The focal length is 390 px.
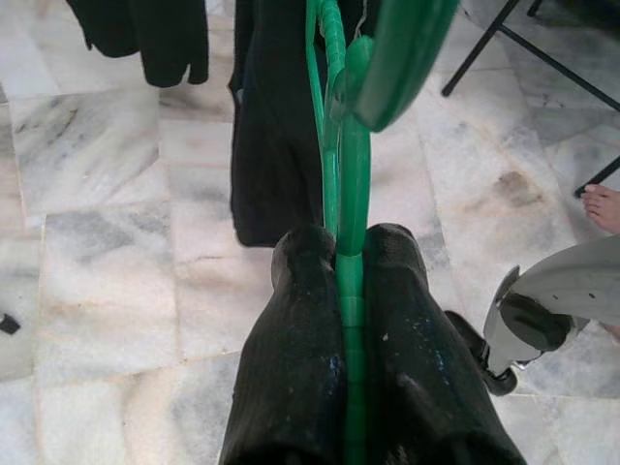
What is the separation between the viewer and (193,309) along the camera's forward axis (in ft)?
2.623

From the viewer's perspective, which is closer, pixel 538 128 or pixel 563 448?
pixel 563 448

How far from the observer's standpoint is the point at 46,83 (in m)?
0.951

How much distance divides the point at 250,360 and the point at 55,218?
0.955 metres

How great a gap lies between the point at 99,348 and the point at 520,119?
112.3 cm

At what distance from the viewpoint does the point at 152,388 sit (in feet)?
2.447

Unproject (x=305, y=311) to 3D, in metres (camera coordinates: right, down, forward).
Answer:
(-0.001, 0.013, 0.064)

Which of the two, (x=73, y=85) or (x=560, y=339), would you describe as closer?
(x=560, y=339)

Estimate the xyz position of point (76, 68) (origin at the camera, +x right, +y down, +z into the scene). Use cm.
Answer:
(-59.2, -41.9, 96.9)

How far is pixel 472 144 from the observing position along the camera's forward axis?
0.976m

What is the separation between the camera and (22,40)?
3.243 ft

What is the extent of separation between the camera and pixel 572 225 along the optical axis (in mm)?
923

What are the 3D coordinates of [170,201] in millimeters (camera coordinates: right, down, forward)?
(-318, -74, 872)

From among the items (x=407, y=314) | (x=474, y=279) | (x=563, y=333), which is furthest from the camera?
(x=474, y=279)

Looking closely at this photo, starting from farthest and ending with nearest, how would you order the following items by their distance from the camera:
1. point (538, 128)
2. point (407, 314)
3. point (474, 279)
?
1. point (538, 128)
2. point (474, 279)
3. point (407, 314)

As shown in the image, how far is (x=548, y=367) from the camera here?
832 mm

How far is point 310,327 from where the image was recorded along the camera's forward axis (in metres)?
0.061

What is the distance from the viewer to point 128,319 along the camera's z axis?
784 mm

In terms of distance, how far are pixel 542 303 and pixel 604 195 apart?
538mm

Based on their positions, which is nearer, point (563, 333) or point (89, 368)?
point (563, 333)

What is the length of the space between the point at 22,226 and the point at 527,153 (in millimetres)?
1189

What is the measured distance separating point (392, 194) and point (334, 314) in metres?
0.880

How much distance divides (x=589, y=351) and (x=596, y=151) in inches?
19.82
